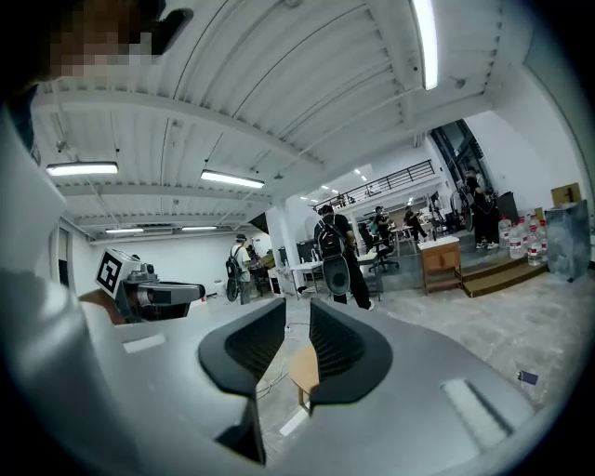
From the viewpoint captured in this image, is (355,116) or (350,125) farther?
(350,125)

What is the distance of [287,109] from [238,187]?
88.91 inches

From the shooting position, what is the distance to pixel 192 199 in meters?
3.14

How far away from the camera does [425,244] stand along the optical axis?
6.072ft

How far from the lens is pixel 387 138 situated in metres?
2.08

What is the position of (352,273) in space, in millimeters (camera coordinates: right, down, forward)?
(775, 545, 1795)

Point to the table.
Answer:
[304, 367]

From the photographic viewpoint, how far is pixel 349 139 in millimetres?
2290

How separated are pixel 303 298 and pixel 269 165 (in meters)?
3.18

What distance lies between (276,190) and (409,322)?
4014 mm

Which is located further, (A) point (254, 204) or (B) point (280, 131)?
(A) point (254, 204)

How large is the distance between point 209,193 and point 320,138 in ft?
8.76

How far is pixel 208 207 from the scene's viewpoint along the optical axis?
391.0 centimetres

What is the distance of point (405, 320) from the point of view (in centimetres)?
135.6

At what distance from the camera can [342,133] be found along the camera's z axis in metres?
2.10

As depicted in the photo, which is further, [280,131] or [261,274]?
[261,274]

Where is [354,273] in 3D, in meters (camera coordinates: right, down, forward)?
(0.801, 0.545, 1.793)

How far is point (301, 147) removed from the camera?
232.0 centimetres
